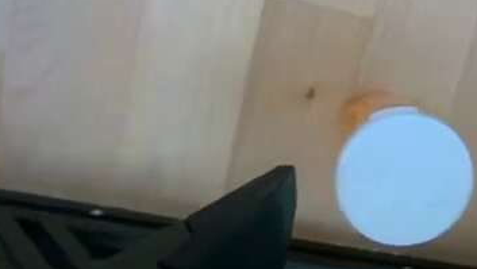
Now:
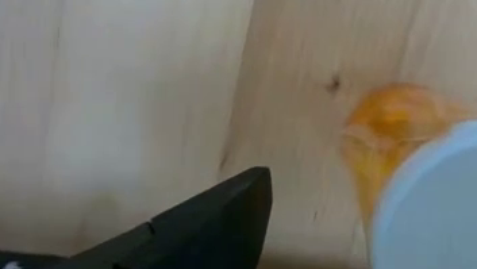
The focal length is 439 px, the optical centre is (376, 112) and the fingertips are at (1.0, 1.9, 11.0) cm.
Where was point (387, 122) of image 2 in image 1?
[343, 118]
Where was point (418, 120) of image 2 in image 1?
[362, 116]
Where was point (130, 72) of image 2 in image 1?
[174, 85]
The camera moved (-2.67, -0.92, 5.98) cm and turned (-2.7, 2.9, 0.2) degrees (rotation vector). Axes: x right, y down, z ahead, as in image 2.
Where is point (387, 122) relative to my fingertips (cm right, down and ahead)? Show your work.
Same point in image 1: (343, 118)
Lens distortion: small
Corrected for the turn = (343, 118) rotated by (2.7, -2.9, -0.2) degrees = (321, 97)
Parallax in x = 321 - 387 = -66 px
Pixels from centre = 321 - 376 = -55 px
Depth = (focal length × move right - pixels from centre × move ahead) / parallax = (439 × (-2.67) - (-55) × 5.98) / (-66) = (-1172.13 - (-328.9)) / (-66) = -843.23 / (-66) = 12.8 cm
Right of the camera = (x - centre x) × depth / focal length = (387 - 376) × 12.8 / 439 = 0.3 cm
Down from the camera = (y - centre y) × depth / focal length = (122 - 112) × 12.8 / 439 = 0.3 cm
From the fingertips = (right, down, depth) - fingertips = (0.3, 0.3, 12.8) - (1.0, 1.9, 11.0) = (-0.7, -1.6, 1.8) cm
If I closed now, would that point be between the fingertips? no
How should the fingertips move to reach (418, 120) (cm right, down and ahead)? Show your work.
Same point in image 1: (362, 116)
Lens distortion: small
Corrected for the turn = (362, 116) rotated by (2.7, -2.9, -0.2) degrees = (340, 95)
Parallax in x = 340 - 418 = -78 px
Pixels from centre = 340 - 376 = -36 px
Depth = (focal length × move right - pixels from centre × move ahead) / parallax = (439 × (-2.67) - (-36) × 5.98) / (-78) = (-1172.13 - (-215.28)) / (-78) = -956.85 / (-78) = 12.3 cm
Right of the camera = (x - centre x) × depth / focal length = (418 - 376) × 12.3 / 439 = 1.2 cm
Down from the camera = (y - centre y) × depth / focal length = (120 - 112) × 12.3 / 439 = 0.2 cm
From the fingertips = (right, down, depth) - fingertips = (1.2, 0.2, 12.3) - (1.0, 1.9, 11.0) = (0.2, -1.7, 1.3) cm
If I closed now, would that point be between the fingertips? no
